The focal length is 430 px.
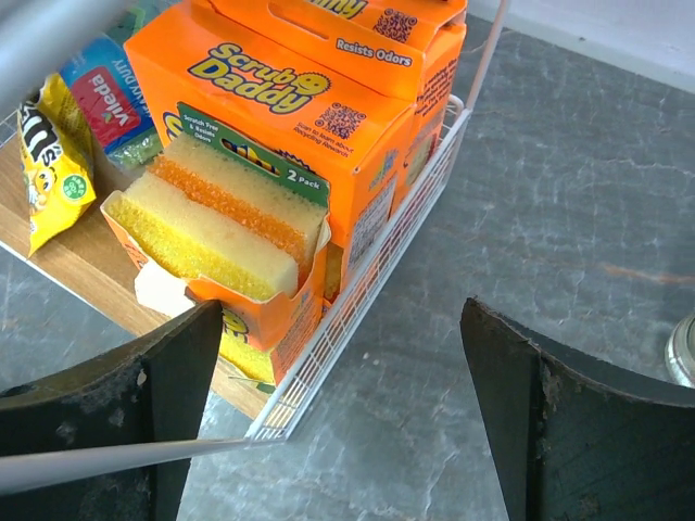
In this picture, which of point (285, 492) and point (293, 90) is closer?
point (293, 90)

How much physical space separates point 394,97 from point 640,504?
12.1 centimetres

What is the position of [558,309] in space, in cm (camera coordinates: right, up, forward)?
(13.3, -3.1, 26.4)

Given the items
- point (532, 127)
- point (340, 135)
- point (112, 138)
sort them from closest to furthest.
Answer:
point (340, 135)
point (112, 138)
point (532, 127)

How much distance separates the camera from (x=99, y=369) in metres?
0.09

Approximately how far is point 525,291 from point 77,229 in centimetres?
29.2

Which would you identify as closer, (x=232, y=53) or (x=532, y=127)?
(x=232, y=53)

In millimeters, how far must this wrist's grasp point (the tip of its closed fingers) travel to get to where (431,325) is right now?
130

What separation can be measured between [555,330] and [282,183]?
0.20m

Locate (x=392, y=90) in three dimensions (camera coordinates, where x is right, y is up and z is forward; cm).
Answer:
(1.5, 5.6, 13.8)

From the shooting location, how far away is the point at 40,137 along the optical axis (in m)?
0.27

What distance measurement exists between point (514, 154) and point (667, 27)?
0.526ft

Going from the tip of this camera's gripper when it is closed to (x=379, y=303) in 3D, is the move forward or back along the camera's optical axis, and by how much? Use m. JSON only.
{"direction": "forward", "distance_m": 0.122}

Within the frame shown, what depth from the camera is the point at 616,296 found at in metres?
0.27

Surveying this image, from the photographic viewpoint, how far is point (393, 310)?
10.59 inches

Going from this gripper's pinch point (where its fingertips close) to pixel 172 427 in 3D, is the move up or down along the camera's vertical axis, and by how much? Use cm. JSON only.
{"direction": "down", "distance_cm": 2.5}

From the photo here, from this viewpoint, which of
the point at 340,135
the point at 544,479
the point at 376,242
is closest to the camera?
the point at 544,479

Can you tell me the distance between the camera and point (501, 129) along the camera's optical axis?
313mm

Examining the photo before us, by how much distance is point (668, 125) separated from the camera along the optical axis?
0.31 m

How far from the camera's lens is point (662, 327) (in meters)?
0.26

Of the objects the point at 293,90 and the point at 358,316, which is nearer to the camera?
the point at 293,90

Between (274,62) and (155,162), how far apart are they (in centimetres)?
5.4

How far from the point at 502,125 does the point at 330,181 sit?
23.2cm

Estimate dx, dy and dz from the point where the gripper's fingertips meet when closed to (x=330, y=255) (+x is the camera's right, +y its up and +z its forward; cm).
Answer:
(-0.3, 2.0, 1.1)

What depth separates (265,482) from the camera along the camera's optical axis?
0.782 feet

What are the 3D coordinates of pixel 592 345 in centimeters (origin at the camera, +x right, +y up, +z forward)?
(15.0, -5.1, 25.6)

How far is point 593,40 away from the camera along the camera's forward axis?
0.35 meters
